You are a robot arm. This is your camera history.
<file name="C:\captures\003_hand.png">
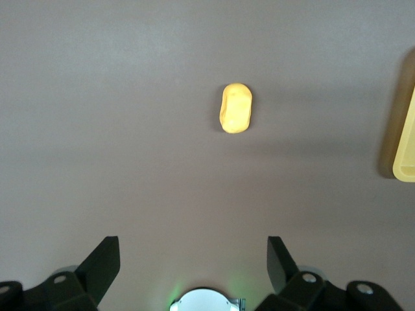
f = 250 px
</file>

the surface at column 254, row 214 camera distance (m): 0.57
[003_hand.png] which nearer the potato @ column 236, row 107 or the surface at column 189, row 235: potato @ column 236, row 107
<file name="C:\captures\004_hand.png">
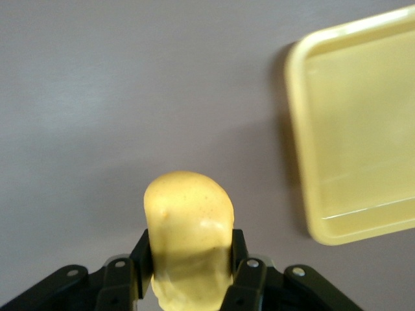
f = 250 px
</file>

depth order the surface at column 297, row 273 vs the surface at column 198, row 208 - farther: surface at column 198, row 208
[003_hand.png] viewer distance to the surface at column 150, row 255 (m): 0.63
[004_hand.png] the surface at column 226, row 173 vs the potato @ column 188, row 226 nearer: potato @ column 188, row 226
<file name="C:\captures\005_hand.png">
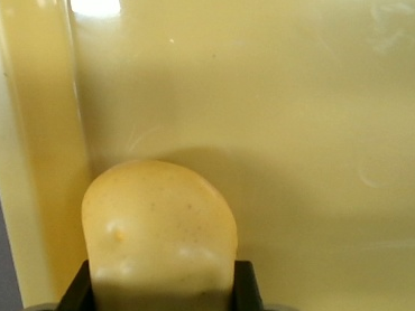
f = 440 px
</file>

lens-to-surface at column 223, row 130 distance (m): 0.18
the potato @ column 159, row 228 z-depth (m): 0.13
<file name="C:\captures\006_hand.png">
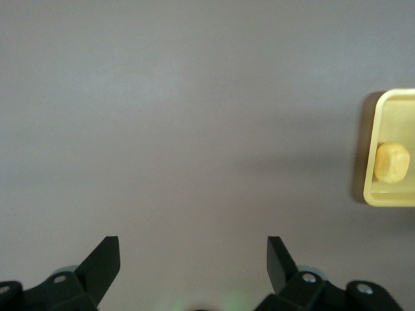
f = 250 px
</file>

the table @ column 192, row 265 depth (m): 0.66
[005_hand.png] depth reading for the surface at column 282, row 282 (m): 0.19
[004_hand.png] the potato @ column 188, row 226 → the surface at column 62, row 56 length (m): 0.26
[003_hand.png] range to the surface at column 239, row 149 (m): 0.52
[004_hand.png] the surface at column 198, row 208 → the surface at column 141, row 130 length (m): 0.20
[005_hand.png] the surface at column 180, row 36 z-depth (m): 0.17
